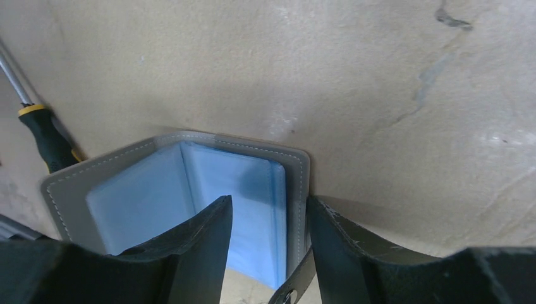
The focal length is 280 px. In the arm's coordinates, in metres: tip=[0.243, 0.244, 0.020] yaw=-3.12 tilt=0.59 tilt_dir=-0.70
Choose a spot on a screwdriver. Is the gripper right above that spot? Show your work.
Screwdriver: pixel (54, 148)
Where the gripper would land: (273, 200)
Gap right in the image ≈ -0.195 m
Gap up in the image ≈ -0.002 m
Image right, in the arm's axes = (cos(yaw), sin(yaw)) = (cos(-3.12), sin(-3.12)) = (-1.000, -0.022)
Image up, in the arm's axes = (-sin(yaw), cos(yaw)) = (0.022, -1.000)
Move = gap right × image right + gap up × image up = -0.195 × (-1.000, -0.022) + (-0.002) × (0.022, -1.000) = (0.195, 0.006) m
New position = tip + move = (0.243, 0.244) + (0.195, 0.006) = (0.438, 0.250) m
Length of the move = √(0.195² + 0.006²) = 0.195 m
Lined up (within 0.02 m)? 0.195 ≥ 0.02, so no
